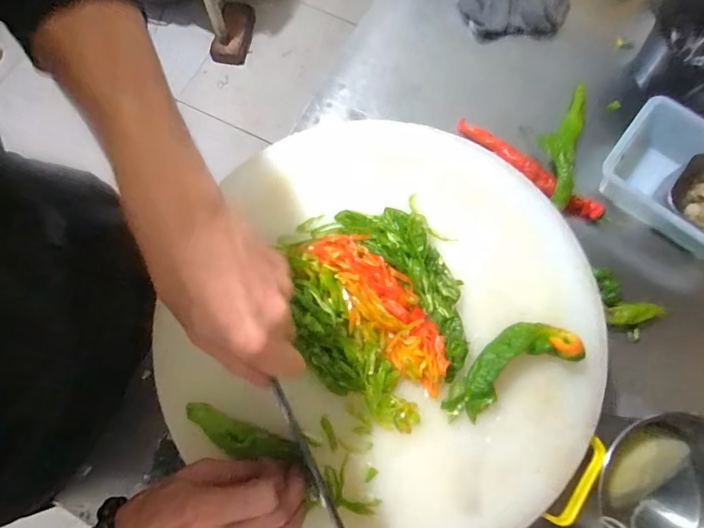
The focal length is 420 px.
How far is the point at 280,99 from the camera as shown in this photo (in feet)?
5.232

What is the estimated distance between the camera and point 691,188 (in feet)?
1.839

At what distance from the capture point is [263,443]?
35.0cm

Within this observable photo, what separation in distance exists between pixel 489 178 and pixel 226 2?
62.07 inches

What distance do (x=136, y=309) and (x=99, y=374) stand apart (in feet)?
0.227

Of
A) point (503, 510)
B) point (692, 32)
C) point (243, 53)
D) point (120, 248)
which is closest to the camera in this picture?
point (503, 510)

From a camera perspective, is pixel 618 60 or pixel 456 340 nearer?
pixel 456 340

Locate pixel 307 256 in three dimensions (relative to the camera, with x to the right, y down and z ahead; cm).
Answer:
(-4.2, -0.7, 39.9)

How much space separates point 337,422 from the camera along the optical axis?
1.209 feet

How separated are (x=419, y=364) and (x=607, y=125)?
0.527 meters

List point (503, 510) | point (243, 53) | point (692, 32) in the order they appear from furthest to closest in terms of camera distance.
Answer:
1. point (243, 53)
2. point (692, 32)
3. point (503, 510)

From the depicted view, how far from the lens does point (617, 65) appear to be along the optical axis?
24.91 inches

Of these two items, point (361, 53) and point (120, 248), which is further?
point (361, 53)

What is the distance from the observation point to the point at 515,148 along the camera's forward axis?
566 millimetres

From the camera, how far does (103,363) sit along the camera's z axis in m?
0.414

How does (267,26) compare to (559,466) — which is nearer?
(559,466)

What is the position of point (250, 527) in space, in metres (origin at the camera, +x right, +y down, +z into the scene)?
(-0.069, 0.178, 0.285)

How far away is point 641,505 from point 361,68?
2.051 ft

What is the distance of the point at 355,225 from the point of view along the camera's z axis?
1.355ft

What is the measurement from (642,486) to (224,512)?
0.403 metres

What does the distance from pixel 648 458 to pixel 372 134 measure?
1.431 feet

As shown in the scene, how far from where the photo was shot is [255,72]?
157.8 centimetres

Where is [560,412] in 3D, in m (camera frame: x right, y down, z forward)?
(0.187, 0.133, 0.378)
